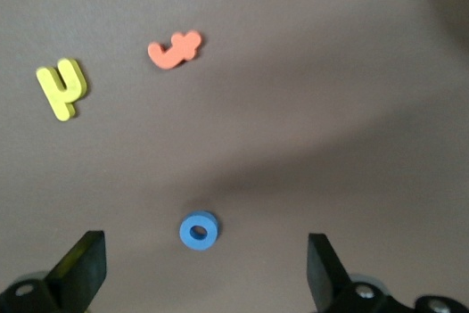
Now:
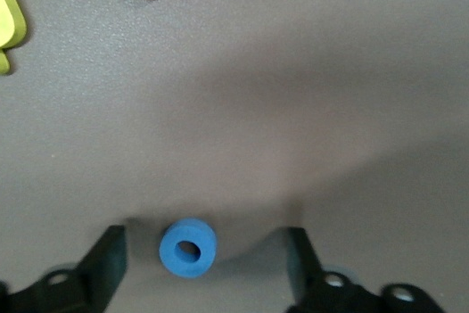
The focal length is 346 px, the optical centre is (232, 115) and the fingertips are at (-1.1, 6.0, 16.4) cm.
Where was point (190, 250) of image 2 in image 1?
[200, 231]
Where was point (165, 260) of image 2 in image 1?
[183, 238]
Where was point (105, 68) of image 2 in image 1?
[140, 112]
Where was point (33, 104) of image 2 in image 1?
[91, 137]
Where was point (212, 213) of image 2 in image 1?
[215, 208]
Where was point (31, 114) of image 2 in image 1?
[90, 143]
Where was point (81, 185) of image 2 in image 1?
[124, 189]
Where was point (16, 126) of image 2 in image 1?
[79, 151]
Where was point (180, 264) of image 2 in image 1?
[193, 240]
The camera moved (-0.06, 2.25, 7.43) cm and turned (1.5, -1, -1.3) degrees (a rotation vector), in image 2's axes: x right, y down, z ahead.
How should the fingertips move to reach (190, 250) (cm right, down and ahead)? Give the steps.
In image 1: (200, 231)
Lens distortion: small, but the parallax is too slight for a reliable depth
Estimated depth ≈ 15.4 cm
Right of the camera = (x - centre x) × depth / focal length = (190 - 232) × 15.4 / 346 = -1.9 cm
Down from the camera = (y - centre y) × depth / focal length = (250 - 115) × 15.4 / 346 = 6.0 cm
From the fingertips = (right, down, depth) - fingertips = (-1.9, 6.0, 15.4) - (-1.1, 6.0, 16.4) = (-0.8, 0.0, -1.0) cm
Between the fingers? yes
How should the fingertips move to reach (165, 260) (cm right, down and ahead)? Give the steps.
In image 1: (183, 238)
Lens distortion: small
With the camera's turn undone = (183, 238) rotated by (-1.5, 1, 1.3) degrees = (186, 247)
Parallax in x = 186 - 165 = 21 px
Pixels from centre = 186 - 232 = -46 px
Depth = (focal length × move right - pixels from centre × move ahead) / parallax = (346 × (-0.06) - (-46) × 7.43) / 21 = (-20.76 - (-341.78)) / 21 = 321.02 / 21 = 15.3 cm
Right of the camera = (x - centre x) × depth / focal length = (165 - 232) × 15.3 / 346 = -3.0 cm
Down from the camera = (y - centre y) × depth / focal length = (260 - 115) × 15.3 / 346 = 6.4 cm
From the fingertips = (right, down, depth) - fingertips = (-3.0, 6.4, 15.3) - (-1.1, 6.0, 16.4) = (-1.9, 0.4, -1.1) cm
Between the fingers? yes
